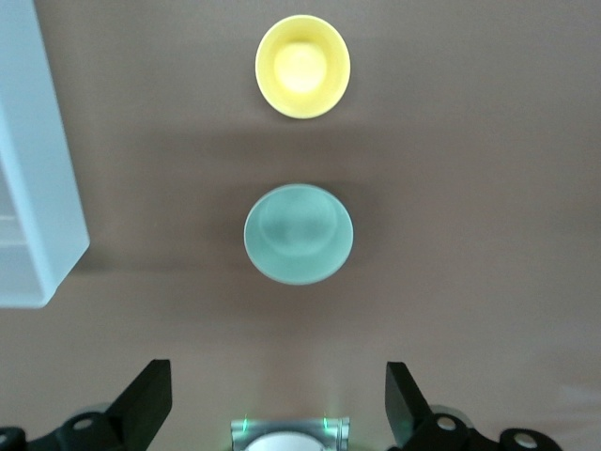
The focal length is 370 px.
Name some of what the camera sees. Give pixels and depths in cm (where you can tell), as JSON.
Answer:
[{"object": "yellow cup", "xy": [302, 66], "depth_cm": 35.8}, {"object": "empty clear plastic bin", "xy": [29, 188]}, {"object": "pale mint-green bowl", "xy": [299, 234], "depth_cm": 44.9}]

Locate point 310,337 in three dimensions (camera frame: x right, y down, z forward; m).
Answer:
(0.010, 0.158, 0.530)

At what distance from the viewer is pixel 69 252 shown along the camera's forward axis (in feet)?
1.30

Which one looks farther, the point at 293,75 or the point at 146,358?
the point at 146,358

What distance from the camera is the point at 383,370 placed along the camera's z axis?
56.2 cm

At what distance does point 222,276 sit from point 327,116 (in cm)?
24.1

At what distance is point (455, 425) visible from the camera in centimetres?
10.2

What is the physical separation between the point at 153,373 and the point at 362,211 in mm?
340

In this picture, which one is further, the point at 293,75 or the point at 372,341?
the point at 372,341

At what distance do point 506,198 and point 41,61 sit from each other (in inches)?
20.54

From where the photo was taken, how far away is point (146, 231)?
44.1cm

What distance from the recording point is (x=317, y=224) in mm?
443

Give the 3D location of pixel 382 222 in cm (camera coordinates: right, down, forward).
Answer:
(9.8, -0.9, 45.0)

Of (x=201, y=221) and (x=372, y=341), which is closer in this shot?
(x=201, y=221)

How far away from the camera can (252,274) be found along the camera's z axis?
1.562 feet

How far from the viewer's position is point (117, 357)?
1.738 feet

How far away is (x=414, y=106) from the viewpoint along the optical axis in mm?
387

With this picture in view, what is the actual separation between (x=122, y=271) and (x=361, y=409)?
43.0 centimetres
